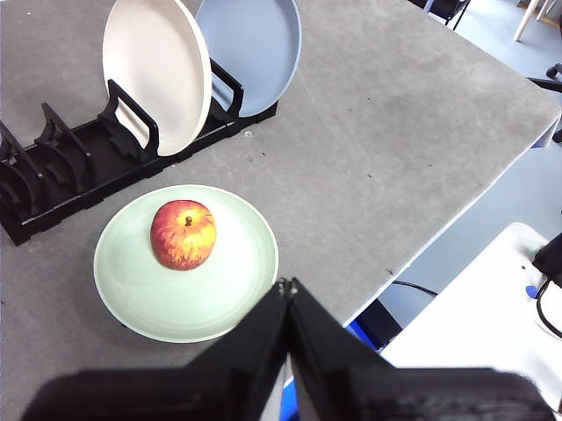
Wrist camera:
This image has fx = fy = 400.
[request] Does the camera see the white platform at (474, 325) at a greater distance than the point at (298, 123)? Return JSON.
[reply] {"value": false}
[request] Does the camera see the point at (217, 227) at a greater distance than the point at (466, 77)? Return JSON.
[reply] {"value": false}
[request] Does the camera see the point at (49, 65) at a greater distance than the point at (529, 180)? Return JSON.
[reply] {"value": false}
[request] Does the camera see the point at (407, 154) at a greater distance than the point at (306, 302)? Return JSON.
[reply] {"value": true}
